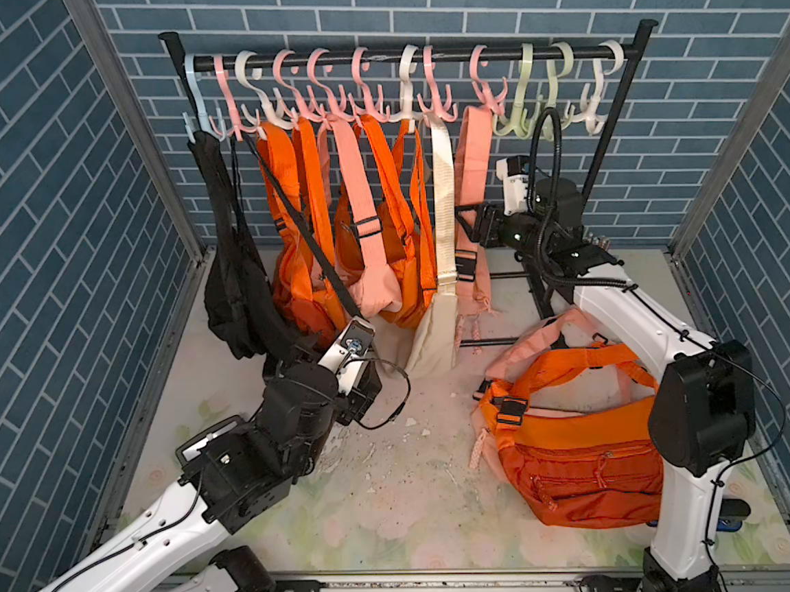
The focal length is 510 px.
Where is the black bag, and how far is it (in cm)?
(241, 313), 83.8 cm
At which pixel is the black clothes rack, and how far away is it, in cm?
(191, 62), 64.4 cm
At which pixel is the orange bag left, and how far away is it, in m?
(307, 288), 0.882 m
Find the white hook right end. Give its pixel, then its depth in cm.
(589, 113), 76.9 cm
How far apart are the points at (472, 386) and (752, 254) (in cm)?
61.7
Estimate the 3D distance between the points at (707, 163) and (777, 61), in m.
0.236
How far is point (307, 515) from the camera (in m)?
0.842
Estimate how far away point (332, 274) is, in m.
0.834
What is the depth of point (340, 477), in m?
0.884
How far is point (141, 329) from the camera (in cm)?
103.0
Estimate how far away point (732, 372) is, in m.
0.527
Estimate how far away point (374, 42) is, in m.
0.883
